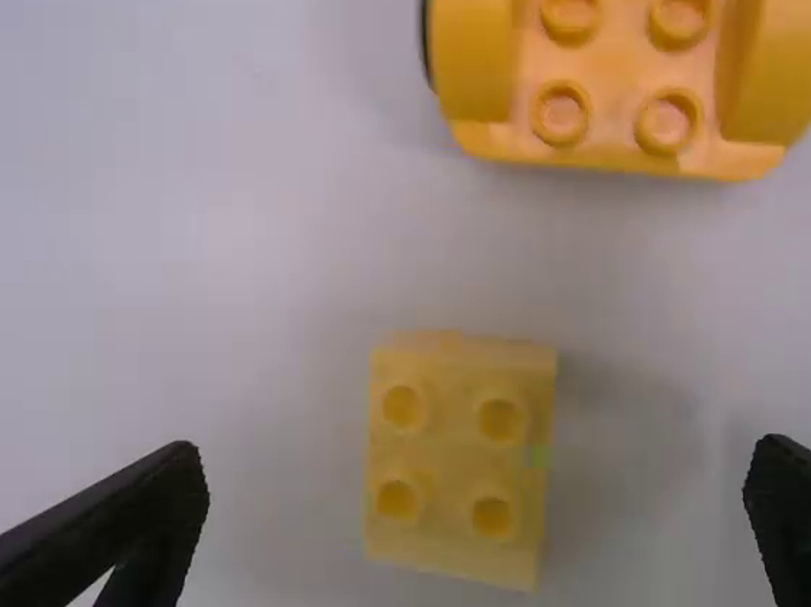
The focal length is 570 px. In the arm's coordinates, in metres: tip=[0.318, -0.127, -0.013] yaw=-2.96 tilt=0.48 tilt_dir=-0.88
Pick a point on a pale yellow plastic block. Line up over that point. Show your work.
Pale yellow plastic block: pixel (460, 405)
Where the gripper would land: (477, 470)
Gap right in the image ≈ -0.002 m
Gap up in the image ≈ 0.012 m
Image right, in the arm's axes = (cos(yaw), sin(yaw)) = (cos(-2.96), sin(-2.96)) = (-0.984, -0.181)
Image up, in the arm's axes = (-sin(yaw), cos(yaw)) = (0.181, -0.984)
Move = gap right × image right + gap up × image up = -0.002 × (-0.984, -0.181) + 0.012 × (0.181, -0.984) = (0.004, -0.011) m
Target = tip + move = (0.318, -0.127) + (0.004, -0.011) = (0.322, -0.138) m
Length of the move = √(0.004² + (-0.011)²) = 0.012 m
Lined up before the move (within 0.02 m)? 0.012 < 0.02, so yes
